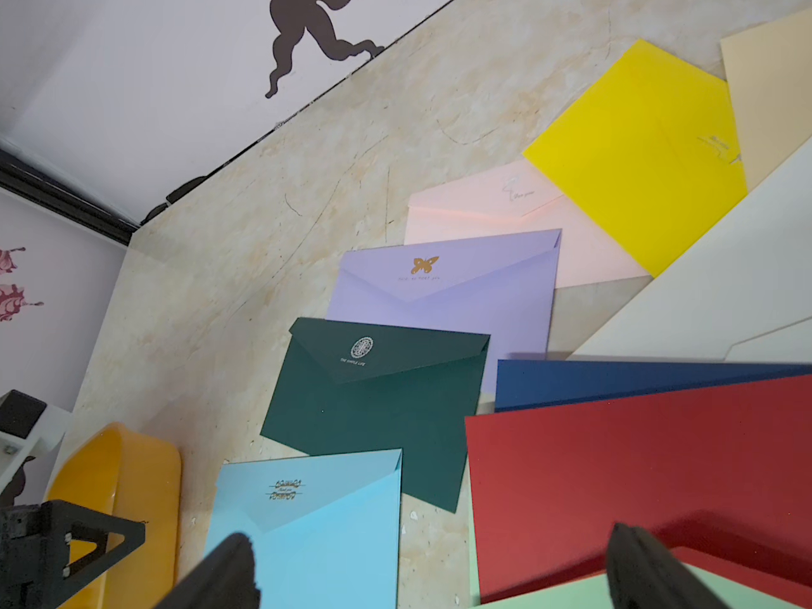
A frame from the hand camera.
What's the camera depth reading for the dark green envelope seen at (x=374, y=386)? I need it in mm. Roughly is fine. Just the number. 348
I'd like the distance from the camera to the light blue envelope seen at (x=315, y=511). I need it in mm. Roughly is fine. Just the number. 335
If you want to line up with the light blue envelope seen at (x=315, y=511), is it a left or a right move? left
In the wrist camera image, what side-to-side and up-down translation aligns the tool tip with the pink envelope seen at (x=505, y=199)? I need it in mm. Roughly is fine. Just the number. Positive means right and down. +55, -9
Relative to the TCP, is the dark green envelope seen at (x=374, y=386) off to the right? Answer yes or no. No.
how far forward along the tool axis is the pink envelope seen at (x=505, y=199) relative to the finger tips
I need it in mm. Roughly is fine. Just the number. 281
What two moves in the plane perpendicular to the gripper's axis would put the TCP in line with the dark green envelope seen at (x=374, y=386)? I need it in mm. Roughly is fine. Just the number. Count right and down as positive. -51, +120
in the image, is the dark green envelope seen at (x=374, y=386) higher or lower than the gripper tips Higher.
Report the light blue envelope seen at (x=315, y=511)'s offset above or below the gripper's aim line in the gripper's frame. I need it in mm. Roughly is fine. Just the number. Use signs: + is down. +193
